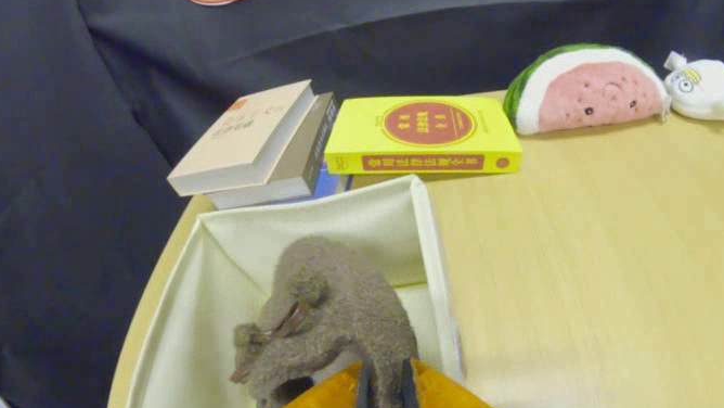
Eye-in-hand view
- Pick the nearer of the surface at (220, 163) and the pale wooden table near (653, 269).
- Pretty sure it's the pale wooden table near (653, 269).
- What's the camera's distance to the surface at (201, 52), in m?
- Close to 0.704 m.
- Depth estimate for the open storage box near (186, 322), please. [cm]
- Depth: 22.5 cm.
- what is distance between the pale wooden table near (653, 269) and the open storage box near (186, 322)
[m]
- My estimate is 0.448 m.
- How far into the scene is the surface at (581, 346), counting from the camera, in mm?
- It's 245 mm away.
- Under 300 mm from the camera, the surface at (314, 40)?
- no
